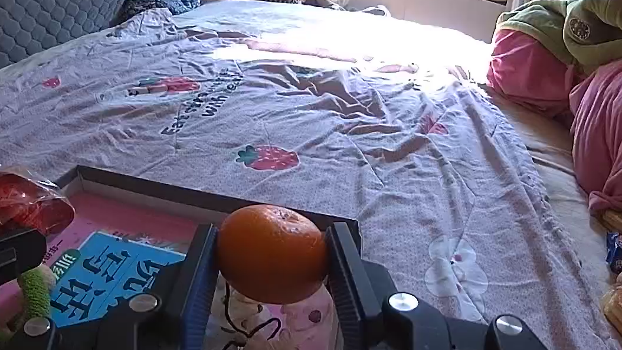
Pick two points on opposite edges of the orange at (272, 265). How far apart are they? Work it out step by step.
Physical size ≈ 3.2 cm
Opposite edges: (272, 205), (272, 303)
Apparent size = 303 - 205 = 98 px
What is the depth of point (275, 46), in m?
0.847
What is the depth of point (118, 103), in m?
0.545
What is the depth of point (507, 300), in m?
0.254
